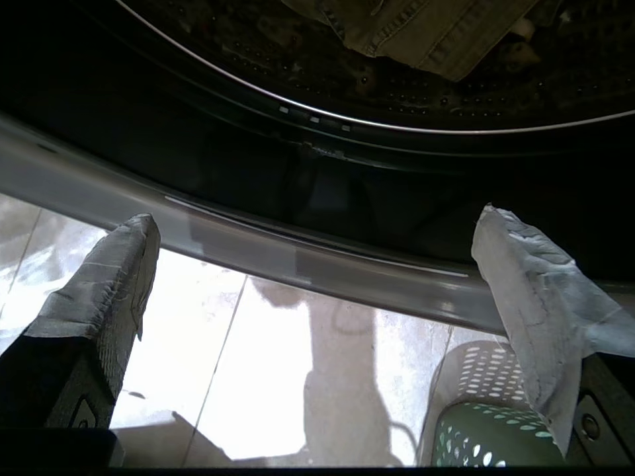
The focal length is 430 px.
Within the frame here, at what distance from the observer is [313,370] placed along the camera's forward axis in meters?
0.660

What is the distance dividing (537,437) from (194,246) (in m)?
0.402

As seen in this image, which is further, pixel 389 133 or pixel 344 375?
pixel 344 375

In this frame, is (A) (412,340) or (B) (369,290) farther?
(A) (412,340)

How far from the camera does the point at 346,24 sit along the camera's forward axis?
1.355ft

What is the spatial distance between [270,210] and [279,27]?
20.6 centimetres

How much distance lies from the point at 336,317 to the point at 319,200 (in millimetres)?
392

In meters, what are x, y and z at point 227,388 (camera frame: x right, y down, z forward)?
(-0.138, 0.229, 0.639)

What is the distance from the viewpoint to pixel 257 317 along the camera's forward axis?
0.657m

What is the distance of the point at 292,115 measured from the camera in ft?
1.058

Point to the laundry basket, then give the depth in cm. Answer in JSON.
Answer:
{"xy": [485, 437], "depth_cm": 50.9}

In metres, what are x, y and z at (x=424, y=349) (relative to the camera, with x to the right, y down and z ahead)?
(0.167, 0.175, 0.684)

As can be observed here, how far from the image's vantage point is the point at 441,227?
308 millimetres

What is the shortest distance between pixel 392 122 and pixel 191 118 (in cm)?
15.0

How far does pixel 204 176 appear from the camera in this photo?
0.982 ft

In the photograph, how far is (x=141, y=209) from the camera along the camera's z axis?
340 millimetres

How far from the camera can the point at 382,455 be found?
0.660 metres

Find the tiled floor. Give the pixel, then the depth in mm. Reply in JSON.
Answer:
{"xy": [268, 371], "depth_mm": 650}
